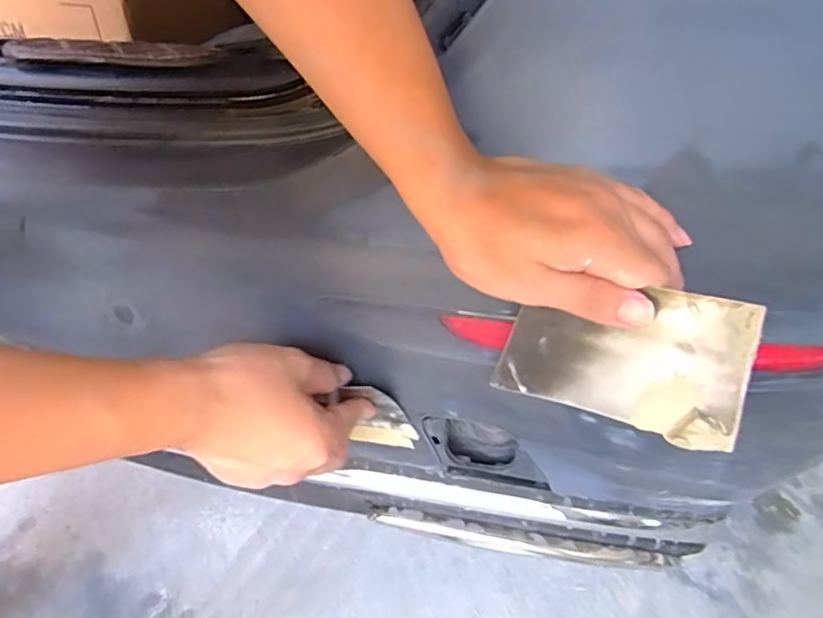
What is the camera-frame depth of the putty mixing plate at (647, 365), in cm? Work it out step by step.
Edge pixels: (513, 324), (749, 381)
Actual span across the view ≈ 12.6 cm
Apparent span = √((749 - 513)² + (381 - 324)²) = 243 px
Focal length ≈ 610 px
Distance = focal length × actual span / apparent span = 610 × 12.6 / 243 = 31.6 cm
